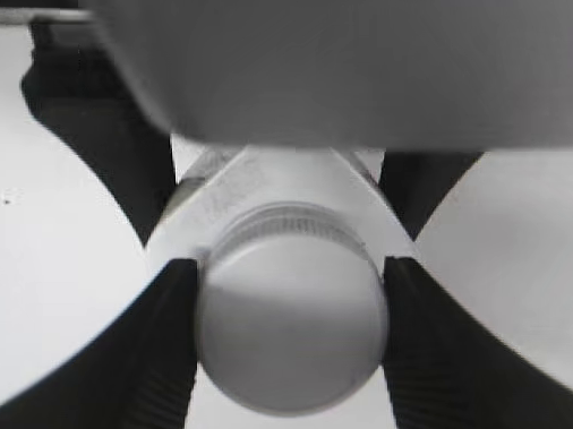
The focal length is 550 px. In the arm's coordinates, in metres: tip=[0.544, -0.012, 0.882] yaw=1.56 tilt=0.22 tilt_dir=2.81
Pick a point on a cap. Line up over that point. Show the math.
Cap: at (290, 325)
Spot straight below the gripper: (292, 302)
Error right in the picture ≈ -0.001 m
Error up in the picture ≈ 0.002 m
Picture right, in the arm's axes = (cos(yaw), sin(yaw)) = (cos(1.56), sin(1.56)) = (0.011, 1.000)
Picture up, in the arm's axes = (-sin(yaw), cos(yaw)) = (-1.000, 0.011)
Move = error right × picture right + error up × picture up = -0.001 × (0.011, 1.000) + 0.002 × (-1.000, 0.011) = (-0.002, -0.001) m
Goal = tip + move = (0.544, -0.012) + (-0.002, -0.001) = (0.542, -0.013) m
Distance to move = √((-0.002)² + (-0.001)²) = 0.002 m
Already lined up (within 0.02 m)? 0.002 < 0.02, so yes
